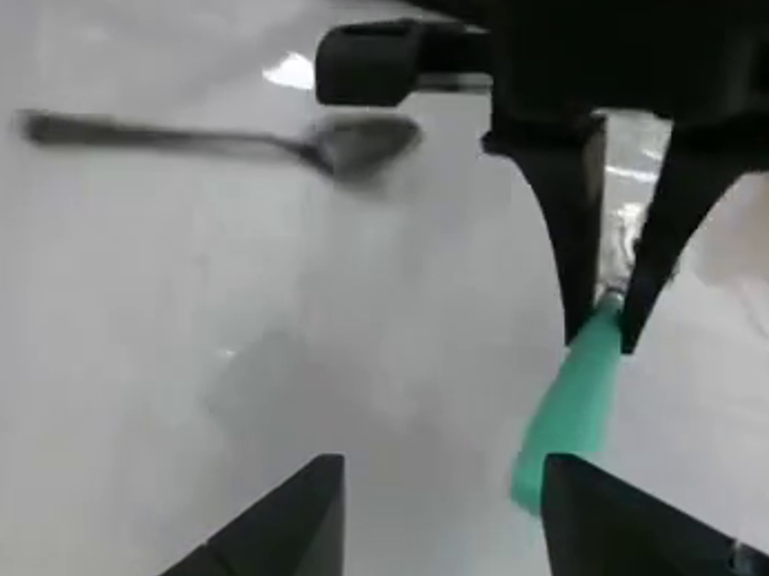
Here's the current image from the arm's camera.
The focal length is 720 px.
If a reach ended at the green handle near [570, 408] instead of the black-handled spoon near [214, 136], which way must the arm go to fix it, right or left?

Left.

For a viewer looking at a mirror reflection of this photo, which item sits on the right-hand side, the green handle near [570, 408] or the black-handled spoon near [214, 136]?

The black-handled spoon.

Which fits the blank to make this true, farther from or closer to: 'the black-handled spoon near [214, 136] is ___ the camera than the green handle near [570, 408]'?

Farther from.

